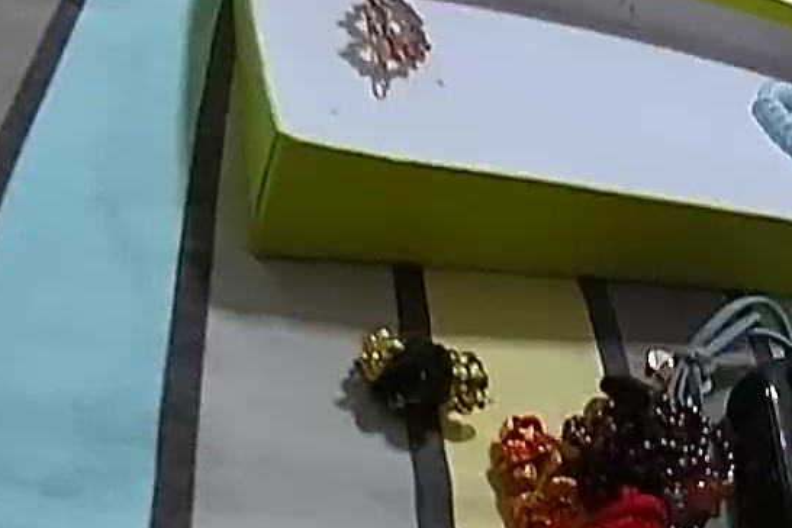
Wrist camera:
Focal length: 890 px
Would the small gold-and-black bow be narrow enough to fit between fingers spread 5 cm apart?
Yes.

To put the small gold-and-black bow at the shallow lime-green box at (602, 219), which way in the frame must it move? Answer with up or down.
Up.

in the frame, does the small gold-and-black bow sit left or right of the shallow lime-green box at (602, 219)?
Left.

